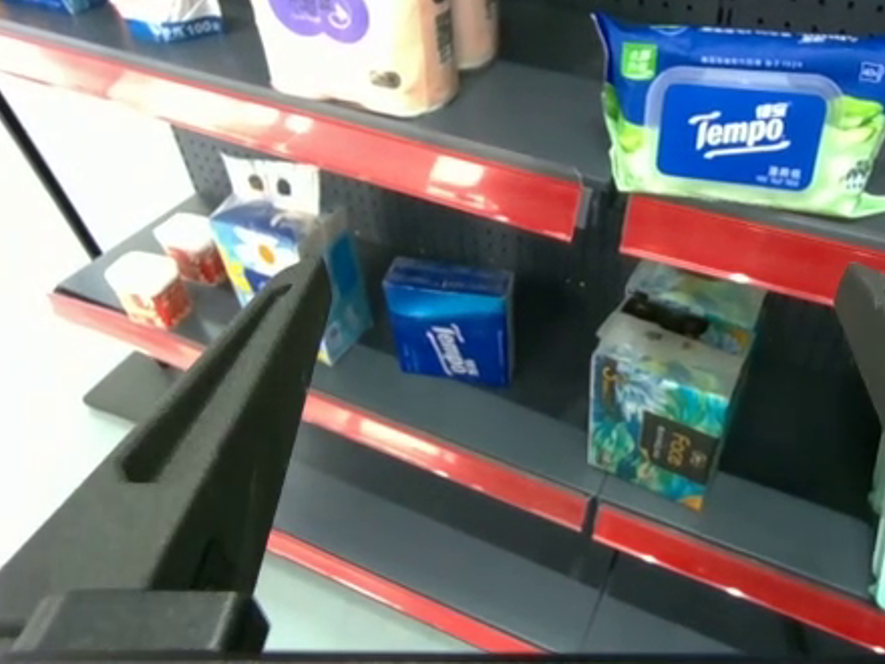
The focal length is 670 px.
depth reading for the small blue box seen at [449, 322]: 760mm.
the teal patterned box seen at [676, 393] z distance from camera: 596mm.
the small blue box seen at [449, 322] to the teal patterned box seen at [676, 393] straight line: 284mm.
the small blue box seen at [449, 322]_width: 143mm.
